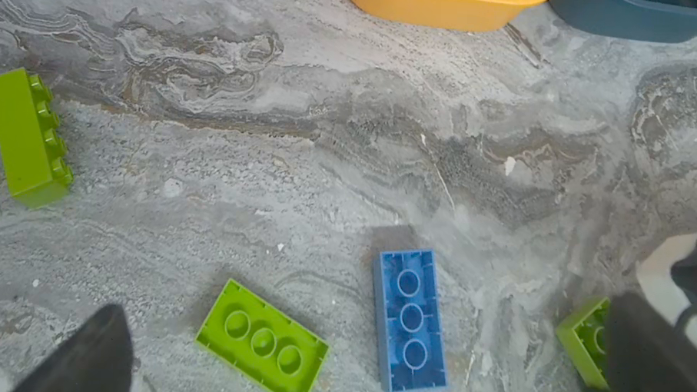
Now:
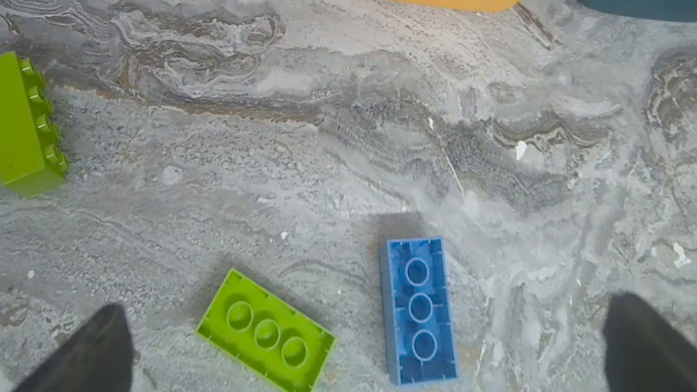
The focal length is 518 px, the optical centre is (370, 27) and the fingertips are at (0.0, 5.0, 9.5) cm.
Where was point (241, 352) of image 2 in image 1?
[238, 360]
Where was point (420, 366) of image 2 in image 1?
[411, 374]
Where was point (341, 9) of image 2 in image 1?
[337, 28]
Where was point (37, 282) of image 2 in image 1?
[41, 291]
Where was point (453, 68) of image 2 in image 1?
[445, 85]
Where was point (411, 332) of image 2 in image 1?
[403, 341]
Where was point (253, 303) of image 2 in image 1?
[250, 312]
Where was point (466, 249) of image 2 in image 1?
[456, 261]
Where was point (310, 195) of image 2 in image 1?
[306, 208]
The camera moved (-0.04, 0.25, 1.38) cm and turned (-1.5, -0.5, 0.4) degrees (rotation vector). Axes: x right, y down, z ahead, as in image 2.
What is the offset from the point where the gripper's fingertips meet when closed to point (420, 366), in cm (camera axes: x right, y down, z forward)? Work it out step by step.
Match in image 1: (411, 374)
Lens distortion: small, but non-square pixels can throw off triangulation
Estimated depth ≈ 26.0 cm
Right of the camera ≈ 2.5 cm
Down from the camera ≈ 15.9 cm
From the fingertips = (right, down, depth) − fingertips = (2.5, 15.9, 26.0) − (0.0, 5.0, 9.5) = (2.5, 10.9, 16.5) cm
Is that point where the fingertips would close? no
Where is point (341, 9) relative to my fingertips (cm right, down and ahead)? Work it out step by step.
Match in image 1: (337, 28)
Lens distortion: small
With the camera's turn undone = (337, 28) rotated by (1.5, 0.5, -0.4) degrees = (341, 15)
Shift in y = 15 − 9 = 6 px, too small to triangulate
Estimated depth ≈ 35.4 cm
Right of the camera = (x − centre x) × depth / focal length = (341 − 370) × 35.4 / 518 = -2.0 cm
Down from the camera = (y − centre y) × depth / focal length = (9 − 27) × 35.4 / 518 = -1.2 cm
From the fingertips = (right, down, depth) − fingertips = (-2.0, -1.2, 35.4) − (0.0, 5.0, 9.5) = (-2.0, -6.2, 25.9) cm
Is that point where the fingertips would close? no
